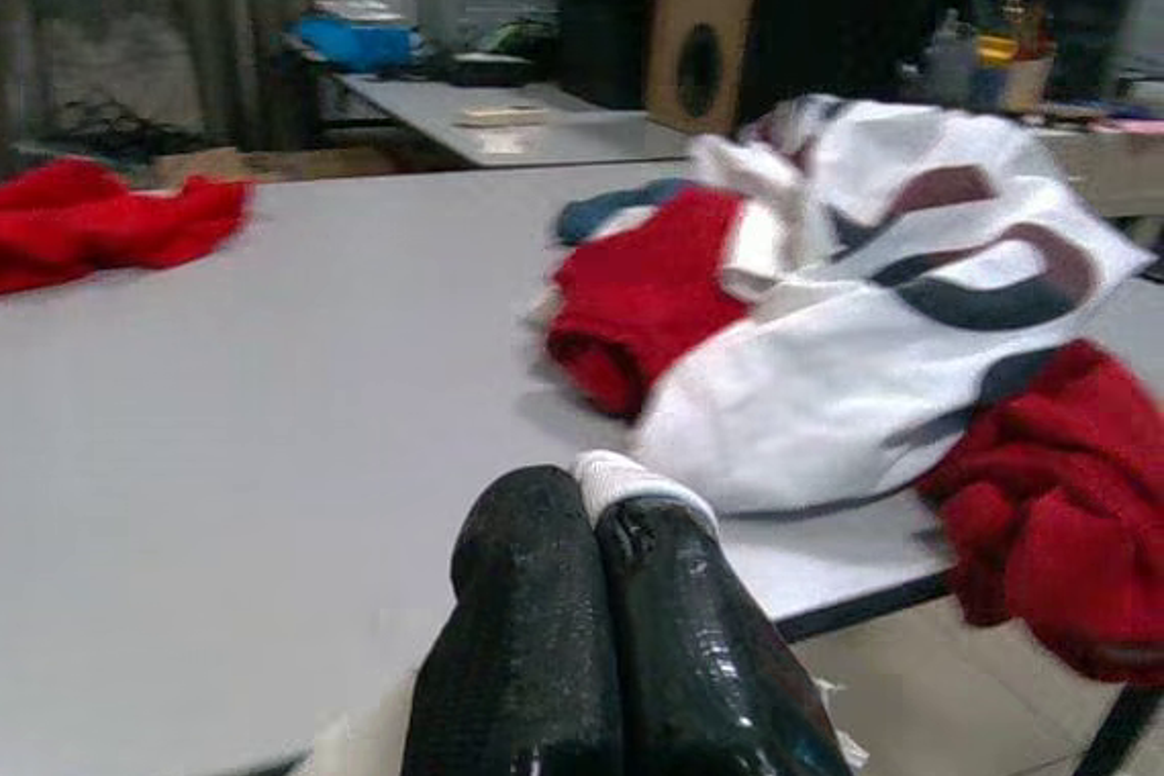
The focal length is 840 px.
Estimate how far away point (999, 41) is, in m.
1.066
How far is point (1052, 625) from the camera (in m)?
0.277
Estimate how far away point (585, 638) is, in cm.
6.2
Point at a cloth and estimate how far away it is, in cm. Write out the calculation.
Location: (644, 301)
Edge pixels: (566, 368), (741, 207)
Size in the image = sqrt((741 - 566)^2 + (368 - 207)^2) = 238 px
Real size ≈ 12.7 cm
Depth = focal length * real size / size in the image = 840 * 12.7 / 238 = 44.8 cm
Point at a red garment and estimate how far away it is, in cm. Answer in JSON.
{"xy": [1048, 491], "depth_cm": 30.2}
